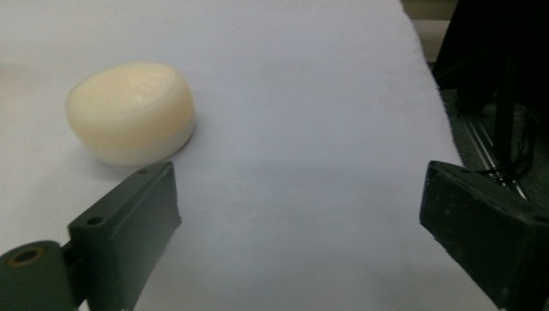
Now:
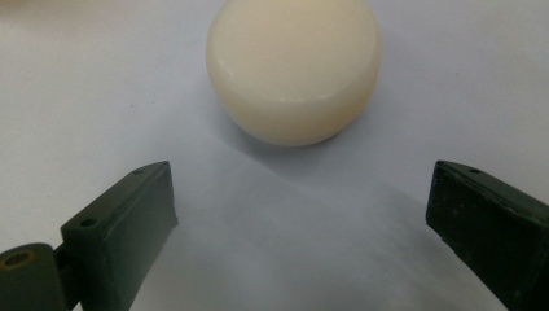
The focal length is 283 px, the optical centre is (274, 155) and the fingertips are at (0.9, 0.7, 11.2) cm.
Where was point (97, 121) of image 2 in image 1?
out of view
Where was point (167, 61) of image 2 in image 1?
[40, 147]
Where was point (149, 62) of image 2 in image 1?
[22, 152]
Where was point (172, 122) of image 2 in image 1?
[47, 183]
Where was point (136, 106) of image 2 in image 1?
[9, 185]
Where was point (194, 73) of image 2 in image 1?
[66, 148]
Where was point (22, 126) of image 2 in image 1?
out of view
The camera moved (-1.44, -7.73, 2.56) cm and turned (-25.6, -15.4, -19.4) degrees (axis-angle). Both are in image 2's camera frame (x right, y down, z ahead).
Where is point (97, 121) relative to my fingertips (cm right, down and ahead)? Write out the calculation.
Match in image 1: out of view, so can't triangulate
Depth ≈ 13.5 cm
Right of the camera = (x - centre x) · depth / focal length = (97 - 274) · 13.5 / 283 = -8.4 cm
Down from the camera = (y - centre y) · depth / focal length = (121 - 155) · 13.5 / 283 = -1.6 cm
Offset = (right, down, depth) - fingertips = (-8.4, -1.6, 13.5) - (0.9, 0.7, 11.2) = (-9.3, -2.3, 2.3) cm
Is that point where the fingertips would close? no
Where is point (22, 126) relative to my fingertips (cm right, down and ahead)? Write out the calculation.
Match in image 1: out of view, so can't triangulate
Depth ≈ 13.7 cm
Right of the camera = (x - centre x) · depth / focal length = (22 - 274) · 13.7 / 283 = -12.2 cm
Down from the camera = (y - centre y) · depth / focal length = (126 - 155) · 13.7 / 283 = -1.4 cm
Offset = (right, down, depth) - fingertips = (-12.2, -1.4, 13.7) - (0.9, 0.7, 11.2) = (-13.1, -2.1, 2.5) cm
Is that point where the fingertips would close? no
